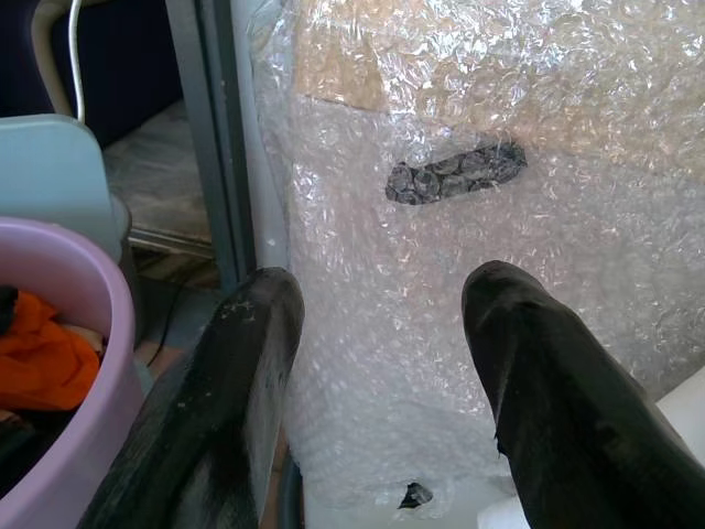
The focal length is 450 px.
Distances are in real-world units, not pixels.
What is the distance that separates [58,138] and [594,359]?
0.55 m

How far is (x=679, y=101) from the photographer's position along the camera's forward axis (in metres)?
0.16

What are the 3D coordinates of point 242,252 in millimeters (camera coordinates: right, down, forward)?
(-250, -27, 987)

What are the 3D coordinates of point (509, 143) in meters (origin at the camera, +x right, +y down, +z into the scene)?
(0.062, -0.049, 0.183)

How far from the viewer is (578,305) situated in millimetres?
192

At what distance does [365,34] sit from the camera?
0.18 metres

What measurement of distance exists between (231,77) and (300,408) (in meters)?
0.66

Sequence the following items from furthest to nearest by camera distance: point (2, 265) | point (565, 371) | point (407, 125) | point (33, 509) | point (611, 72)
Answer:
point (2, 265), point (33, 509), point (407, 125), point (611, 72), point (565, 371)

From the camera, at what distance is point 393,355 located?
258 millimetres

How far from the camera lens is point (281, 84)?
0.700 ft

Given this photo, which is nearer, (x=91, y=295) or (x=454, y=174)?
(x=454, y=174)

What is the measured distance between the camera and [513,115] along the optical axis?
17.8 centimetres

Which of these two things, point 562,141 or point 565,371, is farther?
point 562,141

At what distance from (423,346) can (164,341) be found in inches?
34.71

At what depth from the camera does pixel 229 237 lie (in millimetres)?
974

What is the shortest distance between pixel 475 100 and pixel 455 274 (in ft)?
0.27

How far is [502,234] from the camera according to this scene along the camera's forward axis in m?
0.20

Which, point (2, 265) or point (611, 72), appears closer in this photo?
point (611, 72)

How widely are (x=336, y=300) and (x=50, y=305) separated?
35.9 centimetres

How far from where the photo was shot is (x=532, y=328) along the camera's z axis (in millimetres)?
72

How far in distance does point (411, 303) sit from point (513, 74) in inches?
4.62

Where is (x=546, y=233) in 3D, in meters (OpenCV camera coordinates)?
(0.082, -0.014, 0.194)

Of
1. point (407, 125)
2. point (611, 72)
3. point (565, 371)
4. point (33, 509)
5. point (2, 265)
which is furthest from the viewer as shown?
point (2, 265)
